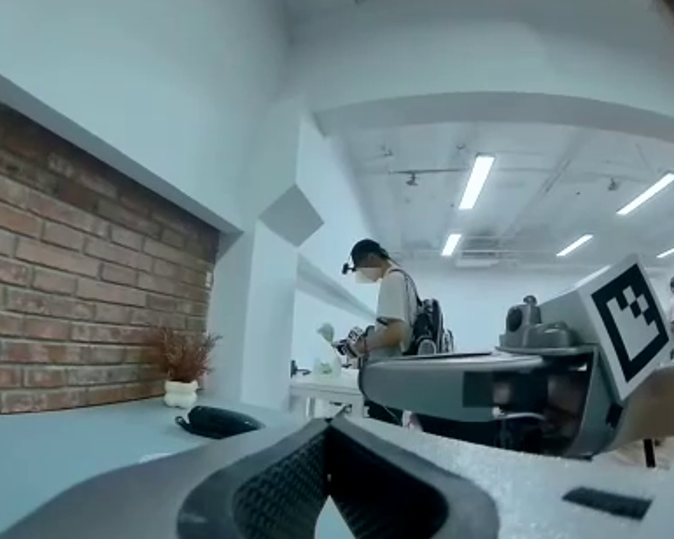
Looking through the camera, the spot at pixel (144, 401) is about 65.5 centimeters away.
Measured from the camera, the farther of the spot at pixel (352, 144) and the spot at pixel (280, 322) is the spot at pixel (352, 144).
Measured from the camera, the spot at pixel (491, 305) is 455.6 centimeters away.
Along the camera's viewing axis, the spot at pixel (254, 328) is 102.7 centimeters out.
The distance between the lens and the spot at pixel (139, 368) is 67.9 centimeters.
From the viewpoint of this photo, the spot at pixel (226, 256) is 106.8 centimeters away.
